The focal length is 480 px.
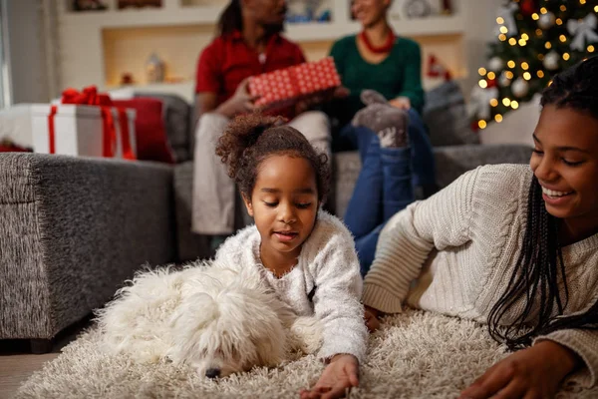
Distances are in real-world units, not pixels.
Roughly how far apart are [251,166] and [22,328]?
0.70 meters

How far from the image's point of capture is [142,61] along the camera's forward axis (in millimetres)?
3975

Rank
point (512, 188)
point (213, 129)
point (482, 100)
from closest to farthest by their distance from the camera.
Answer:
1. point (512, 188)
2. point (213, 129)
3. point (482, 100)

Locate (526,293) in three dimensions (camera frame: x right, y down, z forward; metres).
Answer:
(0.46, 0.19, 0.98)

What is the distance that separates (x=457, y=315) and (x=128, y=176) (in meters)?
1.18

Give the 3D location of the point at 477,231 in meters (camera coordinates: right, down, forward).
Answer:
(0.39, 0.07, 1.05)

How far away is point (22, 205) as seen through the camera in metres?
1.17

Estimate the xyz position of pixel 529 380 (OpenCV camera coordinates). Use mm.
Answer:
(365, 286, 762)

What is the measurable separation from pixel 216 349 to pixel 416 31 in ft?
11.3

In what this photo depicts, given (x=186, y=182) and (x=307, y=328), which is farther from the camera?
(x=186, y=182)

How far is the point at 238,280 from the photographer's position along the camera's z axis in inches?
39.7

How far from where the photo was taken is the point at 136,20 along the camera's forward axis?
369 centimetres

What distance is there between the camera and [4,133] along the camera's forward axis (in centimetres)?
220

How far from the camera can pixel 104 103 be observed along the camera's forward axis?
1.92 metres

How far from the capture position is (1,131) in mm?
2195

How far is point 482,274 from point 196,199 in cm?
131

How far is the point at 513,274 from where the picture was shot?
0.98 m

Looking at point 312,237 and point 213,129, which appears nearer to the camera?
point 312,237

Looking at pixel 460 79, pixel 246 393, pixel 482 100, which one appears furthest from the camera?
pixel 460 79

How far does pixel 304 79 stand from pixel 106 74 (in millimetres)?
2565

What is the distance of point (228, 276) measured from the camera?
3.44ft

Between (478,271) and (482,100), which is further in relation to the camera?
(482,100)

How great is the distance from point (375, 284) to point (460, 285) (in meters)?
0.20
